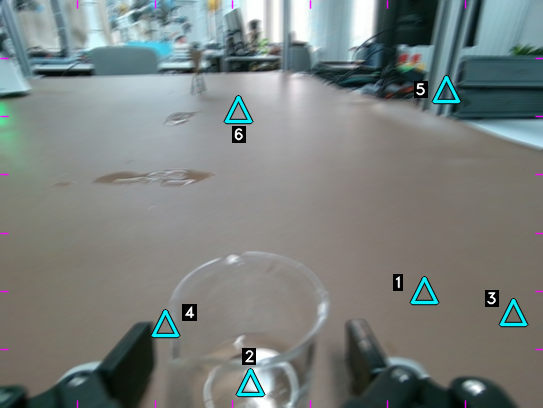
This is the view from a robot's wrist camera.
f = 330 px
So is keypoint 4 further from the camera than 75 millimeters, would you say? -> Yes.
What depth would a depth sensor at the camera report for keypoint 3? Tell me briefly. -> 181 millimeters or so.
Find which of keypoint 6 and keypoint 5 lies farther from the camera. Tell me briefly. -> Probably keypoint 6.
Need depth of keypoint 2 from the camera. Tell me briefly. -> 141 millimeters.
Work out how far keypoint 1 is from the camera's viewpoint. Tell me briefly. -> 198 millimeters, roughly.
